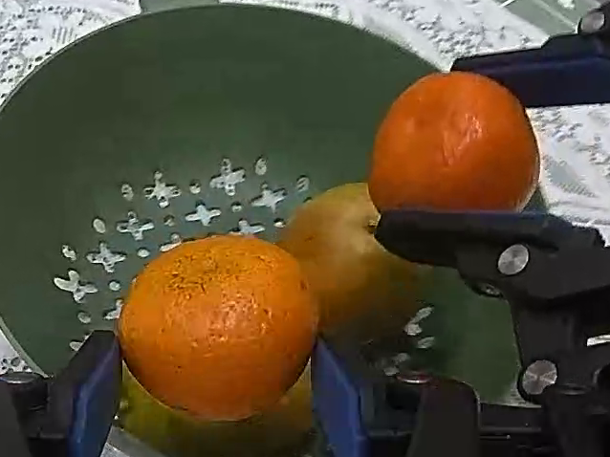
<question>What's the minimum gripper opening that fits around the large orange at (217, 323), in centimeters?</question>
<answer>That'd be about 4.0 centimeters.</answer>
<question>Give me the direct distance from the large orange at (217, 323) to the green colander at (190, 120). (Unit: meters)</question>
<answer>The distance is about 0.187 meters.</answer>
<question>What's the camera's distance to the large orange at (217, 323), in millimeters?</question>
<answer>Estimated at 138 millimeters.</answer>
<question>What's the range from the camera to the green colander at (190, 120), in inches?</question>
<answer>12.5 inches.</answer>
